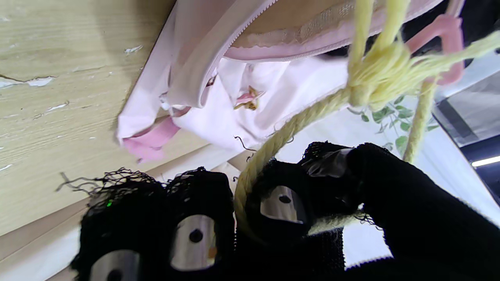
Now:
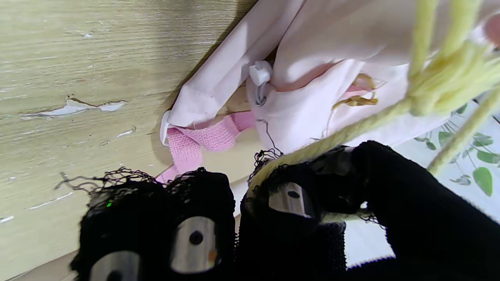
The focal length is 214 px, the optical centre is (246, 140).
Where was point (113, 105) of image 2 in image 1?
[42, 81]
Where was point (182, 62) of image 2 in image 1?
[105, 42]
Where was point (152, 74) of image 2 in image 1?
[77, 52]
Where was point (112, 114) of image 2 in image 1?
[42, 89]
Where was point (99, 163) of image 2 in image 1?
[36, 135]
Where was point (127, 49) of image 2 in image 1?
[47, 31]
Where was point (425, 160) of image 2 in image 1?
[358, 131]
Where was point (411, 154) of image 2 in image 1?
[347, 125]
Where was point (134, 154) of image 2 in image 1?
[72, 127]
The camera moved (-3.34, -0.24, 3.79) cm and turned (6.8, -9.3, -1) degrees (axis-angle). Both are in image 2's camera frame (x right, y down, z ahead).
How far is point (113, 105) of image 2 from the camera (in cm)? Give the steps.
Match in image 1: (42, 81)
Lens distortion: small
Corrected for the turn = (42, 81) rotated by (-6.8, 9.3, 1) degrees = (104, 110)
Shift in x = 104 - 113 = -9 px, too small to triangulate
Depth ≈ 14.6 cm
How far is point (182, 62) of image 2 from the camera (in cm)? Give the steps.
Match in image 1: (105, 42)
Lens distortion: small
Corrected for the turn = (105, 42) rotated by (-6.8, 9.3, 1) degrees = (156, 76)
Shift in x = 156 - 182 = -26 px
Pixels from centre = 156 - 246 = -90 px
Depth = (focal length · move right - pixels from centre · move ahead) / shift = (214 · (-3.34) - (-90) · 3.79) / (-26) = (-714.76 - (-341.1)) / (-26) = -373.66 / (-26) = 14.4 cm
